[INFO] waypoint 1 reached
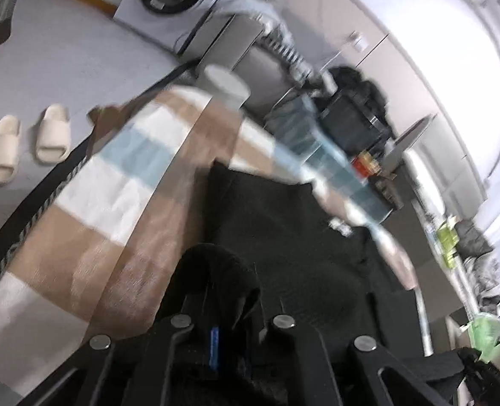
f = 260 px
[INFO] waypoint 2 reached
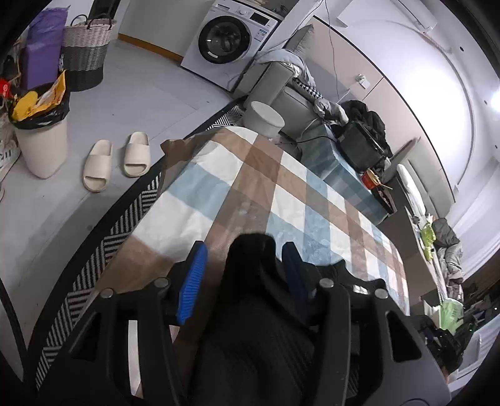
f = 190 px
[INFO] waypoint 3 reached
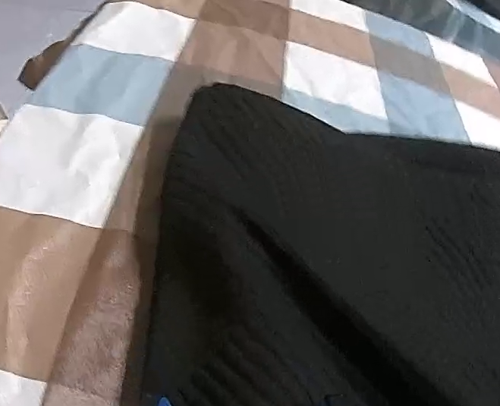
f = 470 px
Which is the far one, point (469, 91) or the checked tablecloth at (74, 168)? point (469, 91)
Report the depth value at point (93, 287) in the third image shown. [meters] 0.18
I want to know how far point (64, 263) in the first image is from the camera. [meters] 0.16
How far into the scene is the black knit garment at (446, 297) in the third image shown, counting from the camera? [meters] 0.19
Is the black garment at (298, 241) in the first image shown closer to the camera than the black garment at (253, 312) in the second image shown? no
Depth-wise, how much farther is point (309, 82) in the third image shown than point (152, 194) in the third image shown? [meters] 0.10
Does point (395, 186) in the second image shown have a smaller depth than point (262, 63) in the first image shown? no
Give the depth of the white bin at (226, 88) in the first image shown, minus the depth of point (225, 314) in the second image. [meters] 1.25
